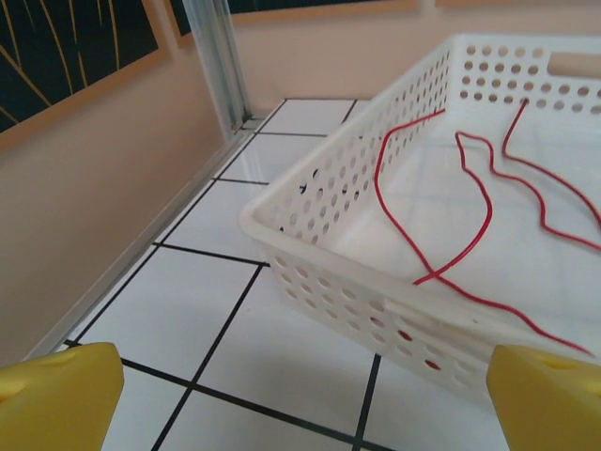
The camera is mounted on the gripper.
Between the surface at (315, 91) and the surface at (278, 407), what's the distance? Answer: distance from the surface at (315, 91) to the surface at (278, 407) is roughly 412 millimeters
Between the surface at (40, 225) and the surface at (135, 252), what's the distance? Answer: distance from the surface at (40, 225) to the surface at (135, 252) is roughly 103 millimeters
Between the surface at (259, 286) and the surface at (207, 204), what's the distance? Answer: distance from the surface at (259, 286) to the surface at (207, 204) is roughly 124 millimeters
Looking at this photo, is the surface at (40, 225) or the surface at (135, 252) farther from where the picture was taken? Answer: Of the surface at (40, 225) and the surface at (135, 252), the more remote from the camera is the surface at (135, 252).
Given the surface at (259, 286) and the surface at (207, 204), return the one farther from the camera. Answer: Of the surface at (259, 286) and the surface at (207, 204), the camera is farther from the surface at (207, 204).
